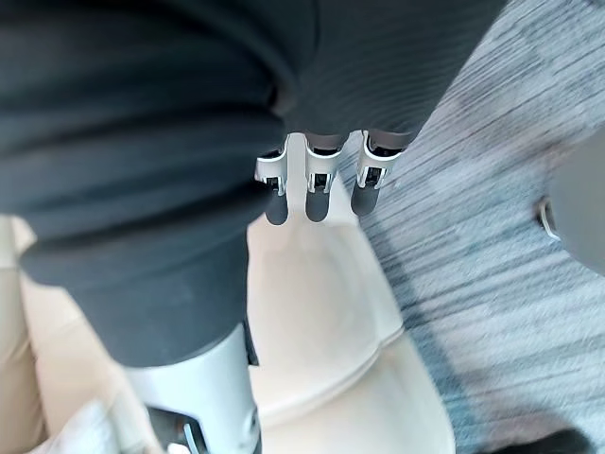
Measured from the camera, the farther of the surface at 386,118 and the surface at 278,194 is the surface at 278,194.
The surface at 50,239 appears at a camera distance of 52 mm.
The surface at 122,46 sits 38 mm from the camera.
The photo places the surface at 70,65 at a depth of 37 mm.
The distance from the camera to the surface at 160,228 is 55 mm.
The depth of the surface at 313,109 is 77 mm.
